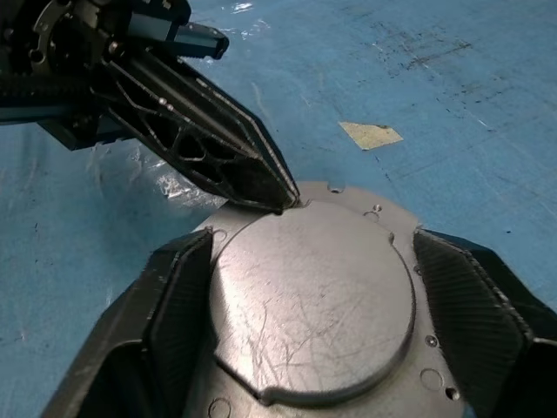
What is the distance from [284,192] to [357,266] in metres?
0.032

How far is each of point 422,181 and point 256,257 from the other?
10.8 centimetres

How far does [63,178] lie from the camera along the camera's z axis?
0.197m

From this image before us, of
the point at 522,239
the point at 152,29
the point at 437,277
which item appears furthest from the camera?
the point at 522,239

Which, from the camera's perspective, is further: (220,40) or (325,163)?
(325,163)

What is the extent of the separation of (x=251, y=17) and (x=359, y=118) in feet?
0.562

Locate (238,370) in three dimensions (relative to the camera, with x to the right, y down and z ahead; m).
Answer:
(-0.008, 0.036, 0.077)

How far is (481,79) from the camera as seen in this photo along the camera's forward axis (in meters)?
0.210

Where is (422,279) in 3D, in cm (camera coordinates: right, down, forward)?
(4.1, 1.9, 9.6)

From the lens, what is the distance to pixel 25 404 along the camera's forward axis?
12.3 centimetres

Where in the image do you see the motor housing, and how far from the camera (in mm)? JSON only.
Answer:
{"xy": [365, 214], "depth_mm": 111}

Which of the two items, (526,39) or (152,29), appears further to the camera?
(526,39)

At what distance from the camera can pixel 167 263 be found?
79 mm

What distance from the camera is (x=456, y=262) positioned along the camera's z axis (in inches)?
3.18

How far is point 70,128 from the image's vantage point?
11.5cm

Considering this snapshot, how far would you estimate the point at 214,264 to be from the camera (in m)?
0.098

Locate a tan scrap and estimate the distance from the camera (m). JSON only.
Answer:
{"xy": [369, 135], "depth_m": 0.191}

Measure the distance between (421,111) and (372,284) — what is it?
14.7cm

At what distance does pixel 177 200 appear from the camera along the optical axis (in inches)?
6.93
